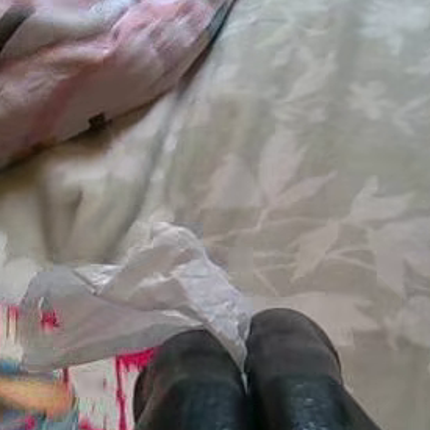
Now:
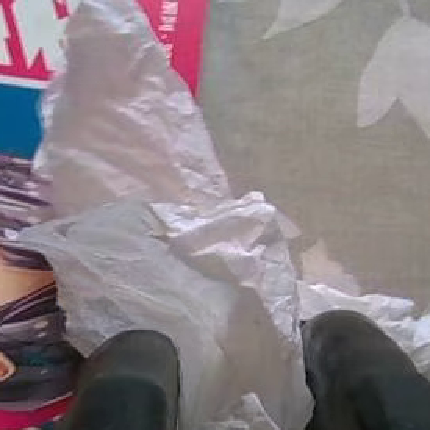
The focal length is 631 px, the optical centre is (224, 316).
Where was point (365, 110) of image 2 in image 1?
hidden
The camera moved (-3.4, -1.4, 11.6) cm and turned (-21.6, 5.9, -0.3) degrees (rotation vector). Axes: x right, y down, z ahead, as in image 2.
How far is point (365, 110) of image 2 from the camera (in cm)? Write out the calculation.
Match in image 1: hidden, so can't triangulate
Depth ≈ 14.2 cm
